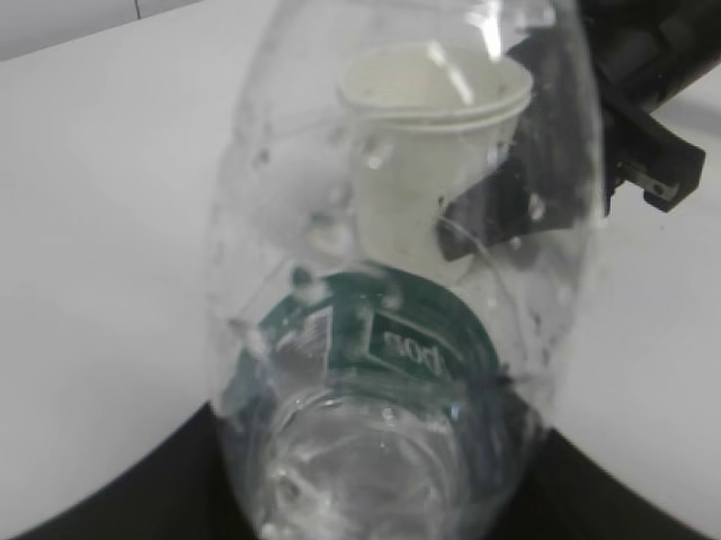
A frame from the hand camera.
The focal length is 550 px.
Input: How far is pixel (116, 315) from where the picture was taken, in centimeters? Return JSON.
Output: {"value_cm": 21.7}
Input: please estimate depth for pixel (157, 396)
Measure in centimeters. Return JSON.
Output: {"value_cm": 18.9}
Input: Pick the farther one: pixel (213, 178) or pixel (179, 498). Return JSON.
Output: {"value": "pixel (213, 178)"}
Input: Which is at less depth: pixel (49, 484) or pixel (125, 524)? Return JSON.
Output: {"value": "pixel (125, 524)"}
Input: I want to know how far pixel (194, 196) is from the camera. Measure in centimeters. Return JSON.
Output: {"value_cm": 28.4}
